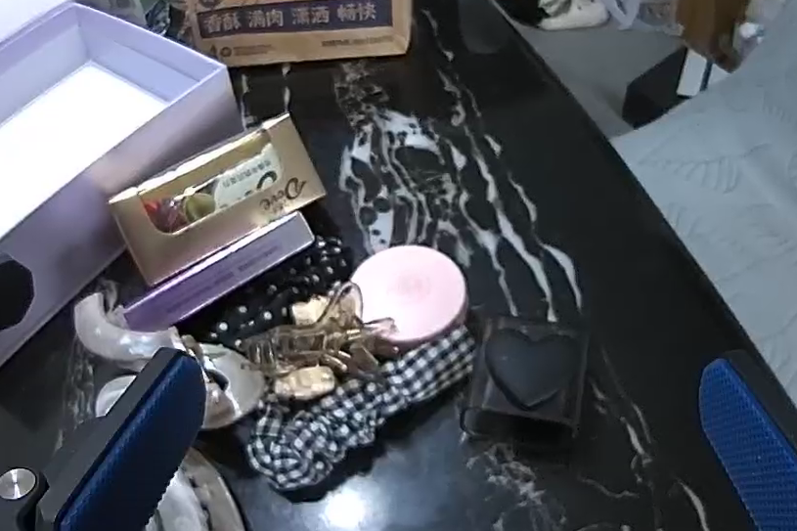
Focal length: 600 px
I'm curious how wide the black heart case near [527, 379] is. The estimated width of the black heart case near [527, 379] is 1.6 inches.
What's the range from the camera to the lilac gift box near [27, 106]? The lilac gift box near [27, 106] lies at roughly 15.6 inches from the camera.
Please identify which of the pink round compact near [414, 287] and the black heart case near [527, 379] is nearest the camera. Of the pink round compact near [414, 287] and the black heart case near [527, 379], the shallower in depth is the black heart case.
